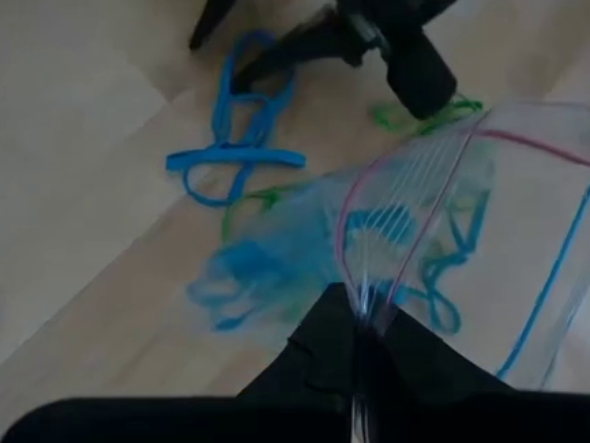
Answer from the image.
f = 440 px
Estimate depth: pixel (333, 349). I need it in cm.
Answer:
The distance between the lens and pixel (333, 349) is 6.9 cm.
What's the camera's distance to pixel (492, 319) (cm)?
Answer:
Pixel (492, 319) sits 31.5 cm from the camera.
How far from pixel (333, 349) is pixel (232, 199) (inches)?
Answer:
The segment joining pixel (232, 199) and pixel (333, 349) has a length of 7.7 in.
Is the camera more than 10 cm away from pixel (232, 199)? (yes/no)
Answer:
yes
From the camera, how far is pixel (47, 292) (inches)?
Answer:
From the lens, pixel (47, 292) is about 8.9 in away.
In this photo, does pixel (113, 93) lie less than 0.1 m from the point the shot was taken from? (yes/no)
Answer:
no
